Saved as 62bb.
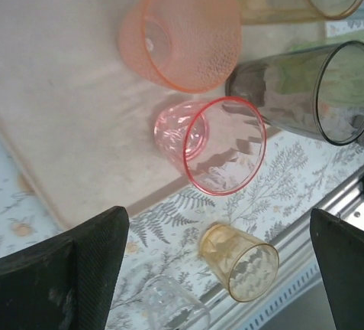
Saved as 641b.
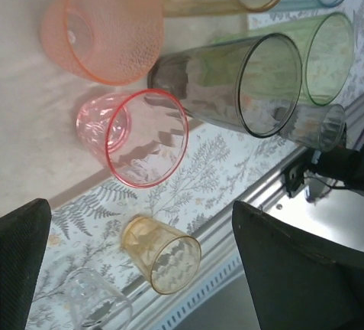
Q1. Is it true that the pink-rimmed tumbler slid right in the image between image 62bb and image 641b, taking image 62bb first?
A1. no

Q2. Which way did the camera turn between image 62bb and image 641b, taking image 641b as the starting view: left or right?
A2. left

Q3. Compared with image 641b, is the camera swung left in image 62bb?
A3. yes

